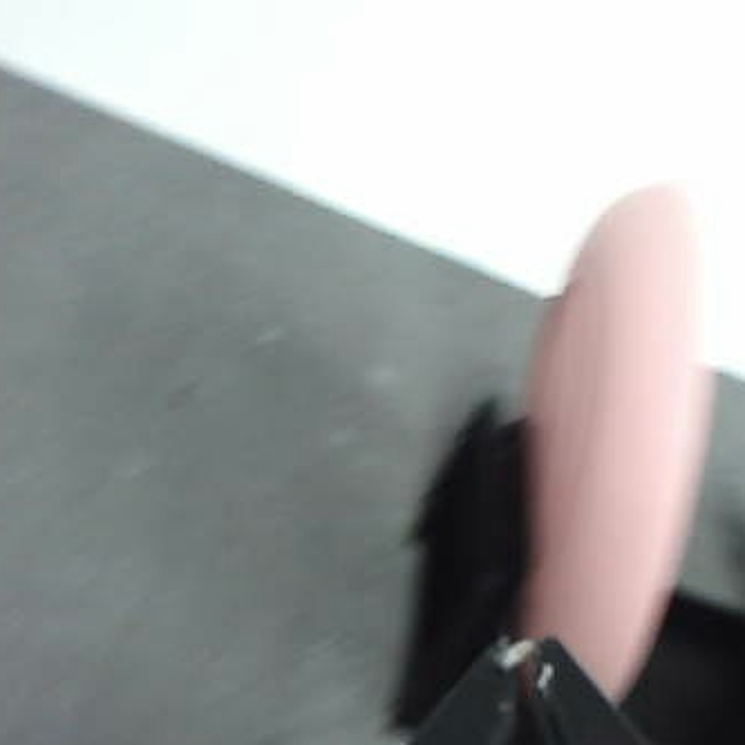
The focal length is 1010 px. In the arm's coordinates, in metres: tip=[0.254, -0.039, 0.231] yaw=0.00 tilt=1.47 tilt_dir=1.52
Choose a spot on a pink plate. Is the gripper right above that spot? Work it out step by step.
Pink plate: at (618, 441)
Going straight down, the gripper lands: below the image
Gap right in the image: about 0.047 m
Gap up in the image: about 0.163 m
Image right, in the arm's axes = (cos(yaw), sin(yaw)) = (cos(0.00), sin(0.00)) = (1.000, 0.000)
Image up, in the arm's axes = (-sin(yaw), cos(yaw)) = (0.000, 1.000)
Move = gap right * image right + gap up * image up = 0.047 * (1.000, 0.000) + 0.163 * (0.000, 1.000) = (0.047, 0.163) m
Target = tip + move = (0.254, -0.039) + (0.047, 0.163) = (0.301, 0.124) m
Distance to move = sqrt(0.047^2 + 0.163^2) = 0.170 m
Lined up (within 0.02 m)? 0.170 >= 0.02, so no
